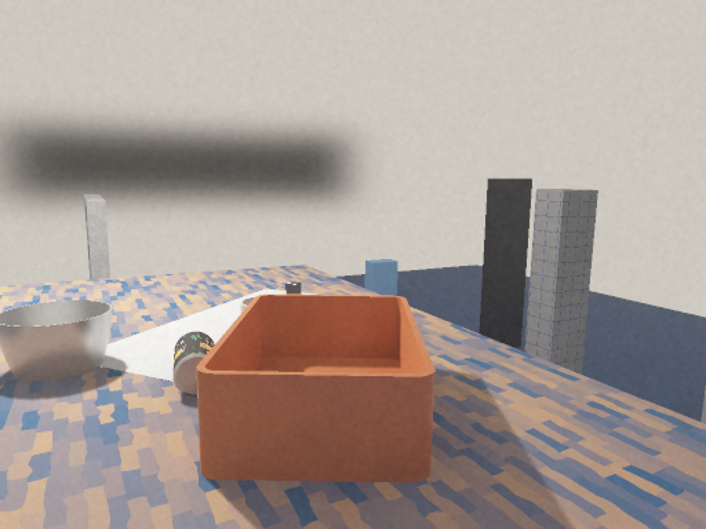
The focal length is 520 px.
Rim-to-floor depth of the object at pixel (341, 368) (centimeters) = 11
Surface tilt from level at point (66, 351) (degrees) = 78
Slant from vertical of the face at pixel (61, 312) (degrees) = 7
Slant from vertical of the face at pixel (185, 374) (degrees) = 0
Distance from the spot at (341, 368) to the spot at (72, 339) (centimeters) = 43
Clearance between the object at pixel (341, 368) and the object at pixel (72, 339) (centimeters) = 25
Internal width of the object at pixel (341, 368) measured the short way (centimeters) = 24
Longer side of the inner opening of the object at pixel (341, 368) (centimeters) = 36
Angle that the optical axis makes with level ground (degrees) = 10
